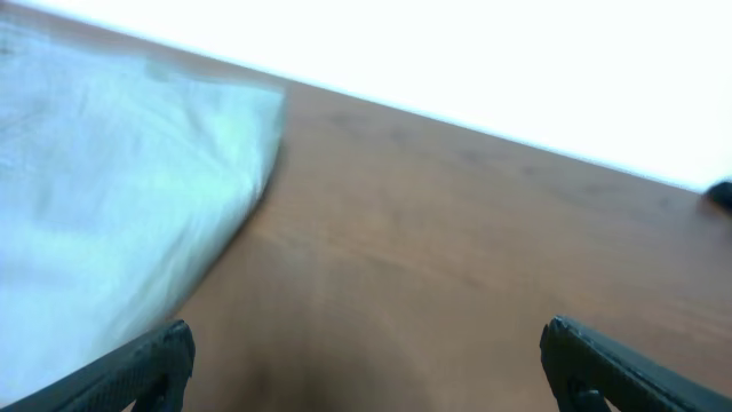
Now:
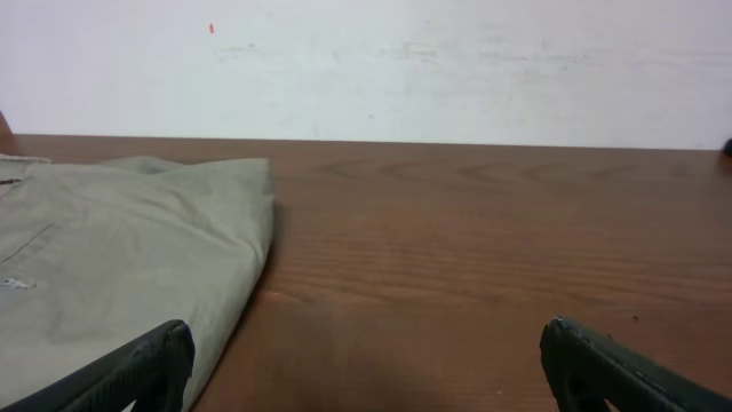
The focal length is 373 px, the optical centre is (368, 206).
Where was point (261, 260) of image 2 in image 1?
[257, 194]
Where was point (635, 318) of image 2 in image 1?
[595, 326]
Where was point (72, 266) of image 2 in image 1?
[65, 155]
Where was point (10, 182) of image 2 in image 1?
[5, 52]
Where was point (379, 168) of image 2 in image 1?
[385, 131]
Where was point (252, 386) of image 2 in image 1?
[228, 312]
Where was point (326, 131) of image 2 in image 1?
[340, 81]
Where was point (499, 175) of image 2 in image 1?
[500, 166]
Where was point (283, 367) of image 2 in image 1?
[261, 301]
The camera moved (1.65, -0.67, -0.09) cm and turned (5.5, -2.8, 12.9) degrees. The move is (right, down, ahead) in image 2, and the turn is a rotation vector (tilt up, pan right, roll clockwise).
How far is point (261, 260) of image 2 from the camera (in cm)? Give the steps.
In image 1: (257, 194)
Lens distortion: small
With the camera's turn undone = (257, 194) rotated by (-5.5, 2.8, -12.9) degrees = (280, 252)
Parallax in x = 280 - 261 = 19 px
Pixels from centre = 280 - 368 = -88 px
Depth = (focal length * move right - pixels from centre * move ahead) / parallax = (373 * 1.65 - (-88) * (-0.09)) / 19 = (615.45 - 7.92) / 19 = 607.53 / 19 = 32.0 cm
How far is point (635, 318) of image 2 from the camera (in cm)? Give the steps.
In image 1: (595, 326)
Lens distortion: small
With the camera's turn undone = (595, 326) rotated by (-5.5, 2.8, -12.9) degrees = (655, 311)
Parallax in x = 655 - 635 = 20 px
Pixels from centre = 655 - 368 = 287 px
Depth = (focal length * move right - pixels from centre * move ahead) / parallax = (373 * 1.65 - 287 * (-0.09)) / 20 = (615.45 - (-25.83)) / 20 = 641.28 / 20 = 32.1 cm
